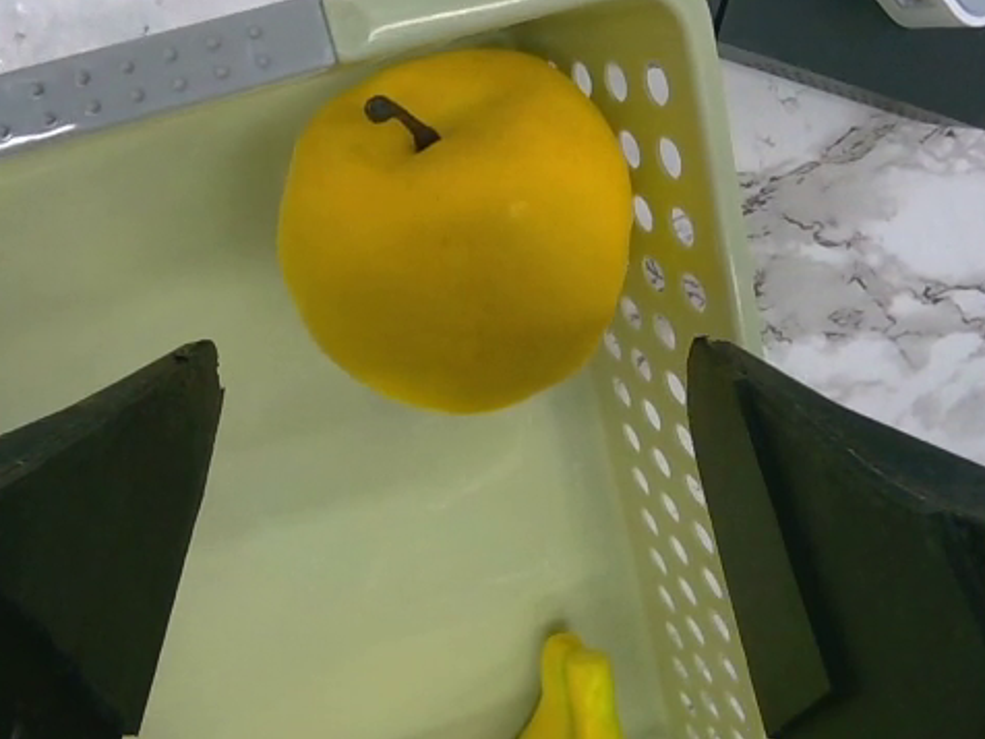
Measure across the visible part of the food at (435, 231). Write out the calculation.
Real size ≈ 7.0 cm
Edge pixels: (280, 231), (630, 231)
Size in pixels = 630 - 280 = 350 px
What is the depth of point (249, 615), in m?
0.232
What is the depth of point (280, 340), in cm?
21.5
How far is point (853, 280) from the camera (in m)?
0.273
